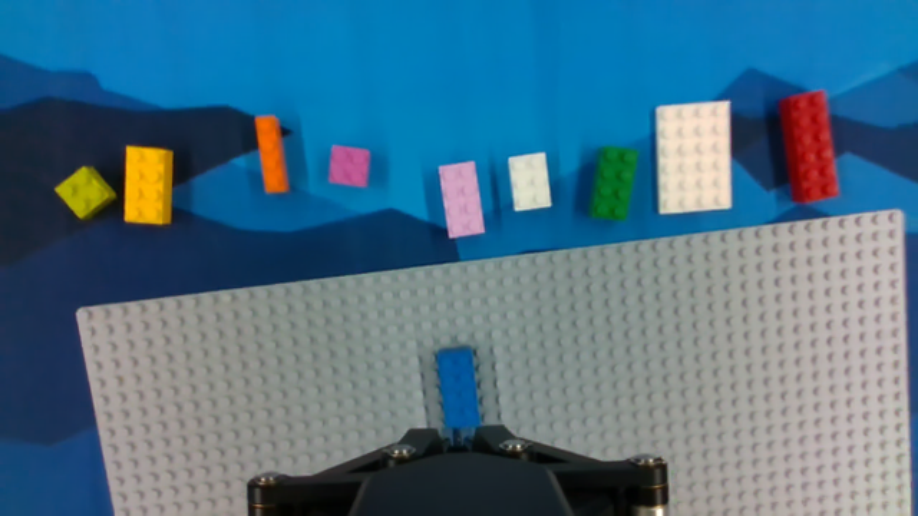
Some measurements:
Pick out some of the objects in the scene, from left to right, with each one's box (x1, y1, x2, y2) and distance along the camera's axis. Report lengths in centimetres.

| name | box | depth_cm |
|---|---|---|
| yellow lego brick | [55, 166, 116, 219] | 28.1 |
| gray lego baseplate | [77, 211, 911, 515] | 31.2 |
| yellow lego brick | [125, 146, 174, 225] | 28.1 |
| orange lego brick | [255, 116, 290, 194] | 28.0 |
| pink lego brick | [328, 145, 370, 188] | 28.5 |
| blue lego brick | [436, 347, 481, 429] | 29.6 |
| pink lego brick | [439, 162, 485, 238] | 29.0 |
| white lego brick | [509, 152, 552, 211] | 29.0 |
| green lego brick | [590, 146, 638, 221] | 29.0 |
| white lego brick | [656, 100, 733, 214] | 29.5 |
| red lego brick | [779, 90, 839, 204] | 29.0 |

